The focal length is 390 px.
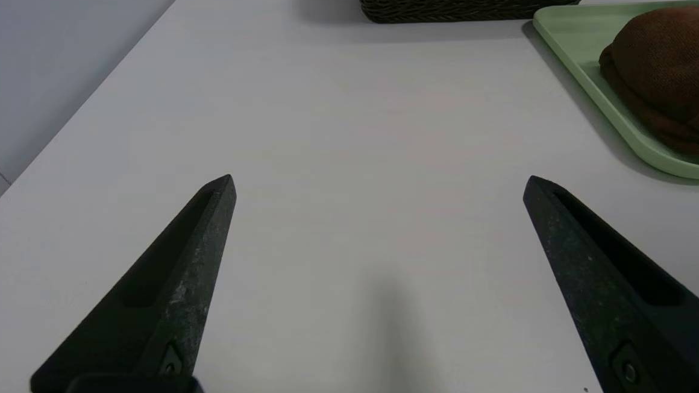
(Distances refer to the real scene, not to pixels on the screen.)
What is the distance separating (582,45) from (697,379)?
39.5cm

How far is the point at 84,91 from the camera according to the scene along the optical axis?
36.0cm

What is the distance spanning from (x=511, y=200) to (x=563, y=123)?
98 millimetres

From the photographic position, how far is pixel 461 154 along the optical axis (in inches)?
10.79

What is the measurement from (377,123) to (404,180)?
0.217 feet

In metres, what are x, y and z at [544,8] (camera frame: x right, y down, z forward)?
(0.206, -0.198, 0.409)

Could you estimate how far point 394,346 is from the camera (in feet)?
0.595

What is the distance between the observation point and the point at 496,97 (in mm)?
322

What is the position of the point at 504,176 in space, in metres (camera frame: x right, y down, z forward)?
(0.102, -0.013, 0.257)

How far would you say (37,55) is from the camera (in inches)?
11.98

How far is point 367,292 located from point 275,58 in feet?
0.910

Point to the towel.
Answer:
(667,72)

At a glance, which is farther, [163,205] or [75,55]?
[75,55]

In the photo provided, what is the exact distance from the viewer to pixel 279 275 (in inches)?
8.30

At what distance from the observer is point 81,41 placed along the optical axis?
0.354 m

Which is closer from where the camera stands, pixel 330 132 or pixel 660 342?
pixel 660 342

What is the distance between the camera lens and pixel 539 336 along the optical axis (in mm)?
182

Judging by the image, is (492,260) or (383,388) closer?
(383,388)
